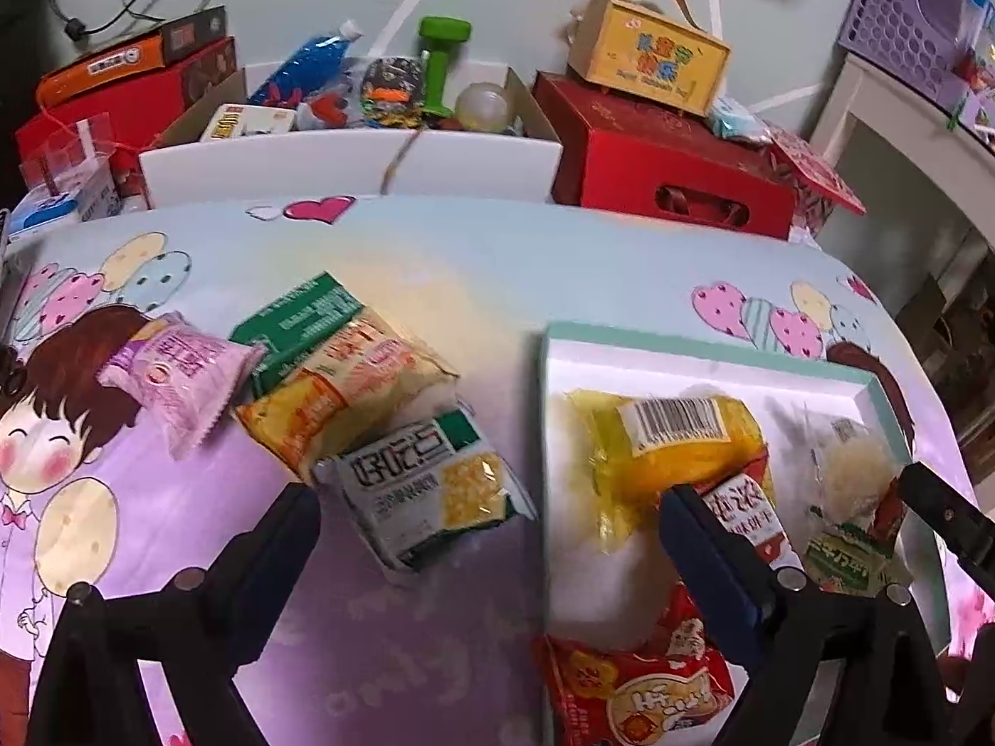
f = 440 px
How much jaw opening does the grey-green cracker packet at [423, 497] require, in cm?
6.4 cm wide.
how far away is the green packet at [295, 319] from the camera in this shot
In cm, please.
That's 21.0 cm.
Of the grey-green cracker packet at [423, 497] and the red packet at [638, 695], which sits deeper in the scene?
It would be the grey-green cracker packet.
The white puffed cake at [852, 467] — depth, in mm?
It's roughly 184 mm from the lens.
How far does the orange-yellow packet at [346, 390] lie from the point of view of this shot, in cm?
Estimated at 17.5 cm.
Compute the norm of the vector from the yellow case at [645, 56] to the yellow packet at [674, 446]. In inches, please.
About 21.6 in, straight-line.
